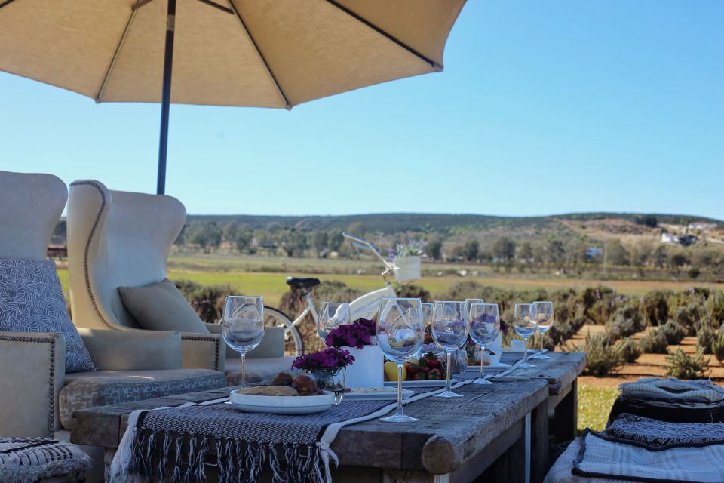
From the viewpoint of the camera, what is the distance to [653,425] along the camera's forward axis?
258 centimetres

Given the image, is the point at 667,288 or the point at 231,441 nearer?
the point at 231,441

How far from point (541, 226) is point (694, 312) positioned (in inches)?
414

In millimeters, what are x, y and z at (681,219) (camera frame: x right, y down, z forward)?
(7348, -512, 17203)

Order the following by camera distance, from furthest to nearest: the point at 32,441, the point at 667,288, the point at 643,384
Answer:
the point at 667,288, the point at 643,384, the point at 32,441

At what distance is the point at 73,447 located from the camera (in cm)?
187

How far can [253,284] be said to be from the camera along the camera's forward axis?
57.3 ft

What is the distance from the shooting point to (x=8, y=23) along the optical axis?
4195 mm

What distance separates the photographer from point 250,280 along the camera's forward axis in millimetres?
17875

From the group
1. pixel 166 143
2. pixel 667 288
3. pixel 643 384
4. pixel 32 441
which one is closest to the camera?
pixel 32 441

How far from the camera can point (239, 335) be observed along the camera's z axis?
180cm

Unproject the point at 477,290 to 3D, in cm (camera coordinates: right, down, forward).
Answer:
(221, 94, 1429)

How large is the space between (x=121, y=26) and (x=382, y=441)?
3880 mm

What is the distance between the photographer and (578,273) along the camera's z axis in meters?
17.2

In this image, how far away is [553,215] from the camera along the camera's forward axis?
20938 mm

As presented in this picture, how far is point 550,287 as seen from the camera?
16.4 metres

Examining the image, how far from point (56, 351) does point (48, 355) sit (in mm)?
28

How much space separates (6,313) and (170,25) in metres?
2.19

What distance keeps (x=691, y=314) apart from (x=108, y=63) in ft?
27.0

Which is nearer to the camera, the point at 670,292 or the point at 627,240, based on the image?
the point at 670,292

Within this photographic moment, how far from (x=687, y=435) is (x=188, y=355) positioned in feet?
6.57

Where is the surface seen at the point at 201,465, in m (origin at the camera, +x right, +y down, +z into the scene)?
(-0.32, 0.44, 1.48)

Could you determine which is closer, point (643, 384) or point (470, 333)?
point (470, 333)
